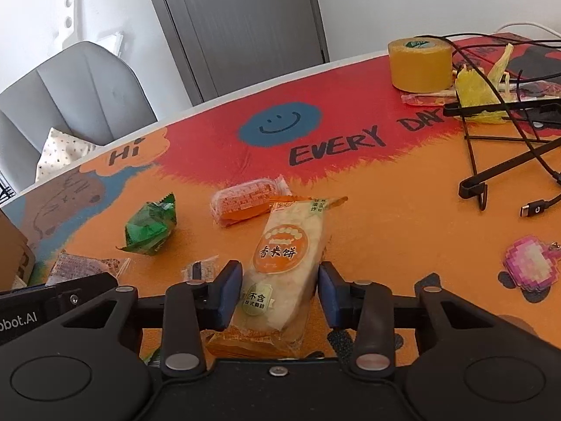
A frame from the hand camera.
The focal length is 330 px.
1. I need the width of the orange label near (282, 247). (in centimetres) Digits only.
2.3
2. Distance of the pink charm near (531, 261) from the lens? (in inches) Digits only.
6.3
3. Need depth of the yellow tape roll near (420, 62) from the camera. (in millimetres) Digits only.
318
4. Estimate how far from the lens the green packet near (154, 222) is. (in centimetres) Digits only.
23.4
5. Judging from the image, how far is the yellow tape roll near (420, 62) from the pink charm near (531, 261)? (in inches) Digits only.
9.7
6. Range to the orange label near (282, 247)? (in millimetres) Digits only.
142
